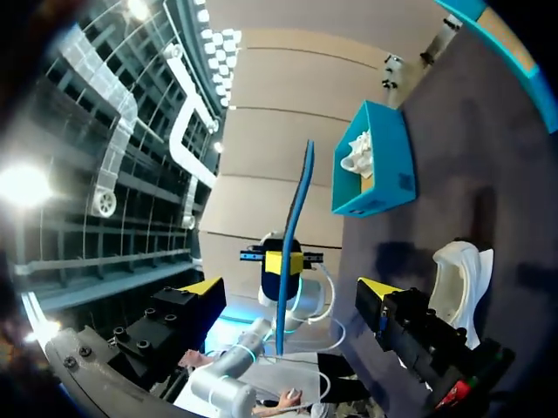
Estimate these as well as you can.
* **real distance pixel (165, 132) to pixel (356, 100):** 5.91 meters
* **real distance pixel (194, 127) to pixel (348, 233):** 7.09 meters
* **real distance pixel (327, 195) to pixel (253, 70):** 1.71 meters
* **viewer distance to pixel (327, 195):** 1.99 meters
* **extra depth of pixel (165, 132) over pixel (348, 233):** 3.74 meters
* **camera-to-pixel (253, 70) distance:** 1.59 meters
